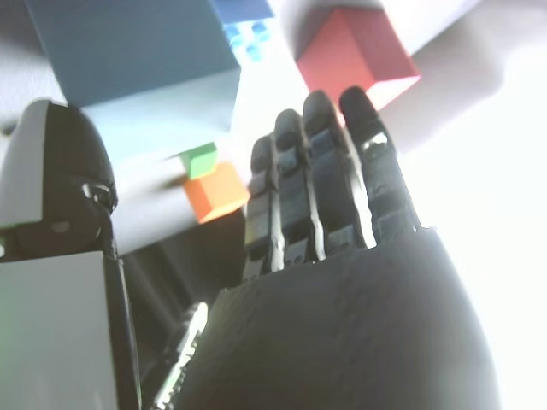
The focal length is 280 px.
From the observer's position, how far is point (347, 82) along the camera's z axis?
0.664ft

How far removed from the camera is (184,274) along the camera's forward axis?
97.5 cm

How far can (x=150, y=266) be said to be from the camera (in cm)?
95.9
